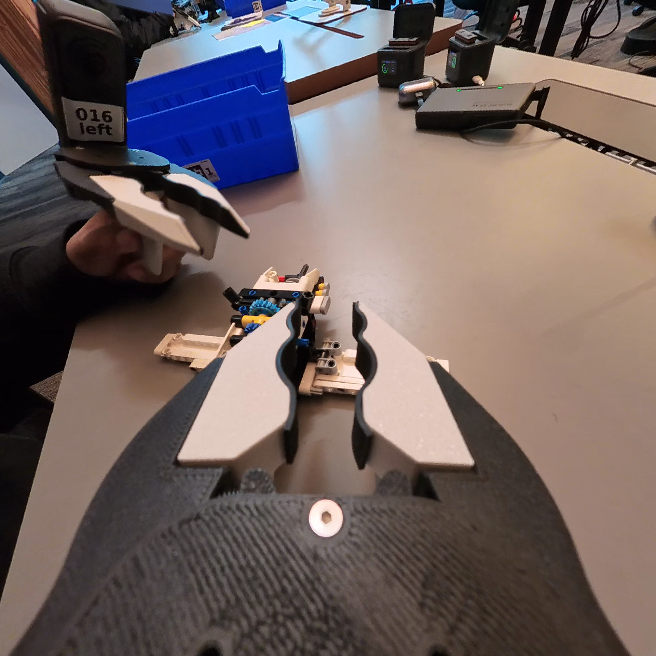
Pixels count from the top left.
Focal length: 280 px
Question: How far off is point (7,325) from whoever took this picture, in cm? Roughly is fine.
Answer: Roughly 27 centimetres.

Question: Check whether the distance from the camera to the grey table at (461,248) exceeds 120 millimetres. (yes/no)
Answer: Yes.

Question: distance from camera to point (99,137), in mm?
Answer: Roughly 231 millimetres.

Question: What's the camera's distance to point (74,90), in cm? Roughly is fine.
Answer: Roughly 20 centimetres.

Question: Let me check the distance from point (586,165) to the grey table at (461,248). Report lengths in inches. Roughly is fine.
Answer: Roughly 7 inches.

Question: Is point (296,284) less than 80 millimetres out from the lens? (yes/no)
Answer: No.

